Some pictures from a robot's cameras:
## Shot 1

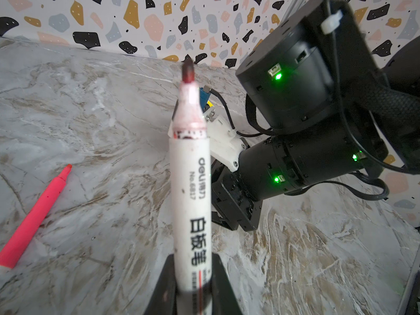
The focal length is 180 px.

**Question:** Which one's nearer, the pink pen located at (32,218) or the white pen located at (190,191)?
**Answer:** The white pen.

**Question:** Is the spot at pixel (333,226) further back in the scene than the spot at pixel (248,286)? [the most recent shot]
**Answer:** Yes.

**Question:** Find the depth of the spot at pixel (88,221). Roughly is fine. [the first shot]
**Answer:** 20 centimeters.

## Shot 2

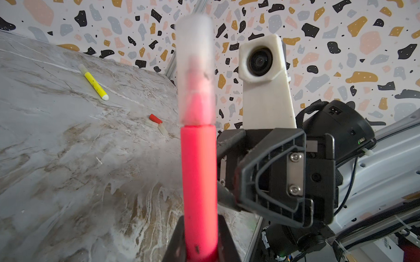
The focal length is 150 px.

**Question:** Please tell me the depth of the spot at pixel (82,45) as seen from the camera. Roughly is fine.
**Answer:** 52 centimeters.

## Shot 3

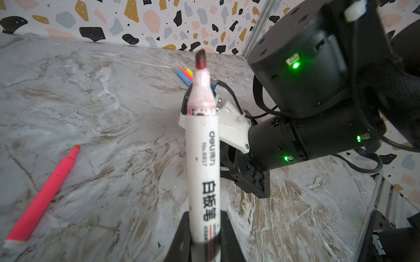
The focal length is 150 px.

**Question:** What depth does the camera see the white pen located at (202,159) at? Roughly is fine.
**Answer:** 6 centimeters.

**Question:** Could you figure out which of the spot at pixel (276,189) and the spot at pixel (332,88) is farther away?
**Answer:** The spot at pixel (276,189).

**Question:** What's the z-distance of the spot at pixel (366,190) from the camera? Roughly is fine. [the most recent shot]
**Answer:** 44 centimeters.

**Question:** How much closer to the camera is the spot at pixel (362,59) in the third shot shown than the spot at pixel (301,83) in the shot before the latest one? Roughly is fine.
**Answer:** 51 centimeters.

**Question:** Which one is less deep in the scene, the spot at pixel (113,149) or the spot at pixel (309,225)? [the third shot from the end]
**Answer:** The spot at pixel (113,149).

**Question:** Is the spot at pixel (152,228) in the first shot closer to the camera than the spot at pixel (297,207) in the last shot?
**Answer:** Yes.

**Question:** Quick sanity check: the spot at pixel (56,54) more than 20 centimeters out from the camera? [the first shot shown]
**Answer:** Yes.

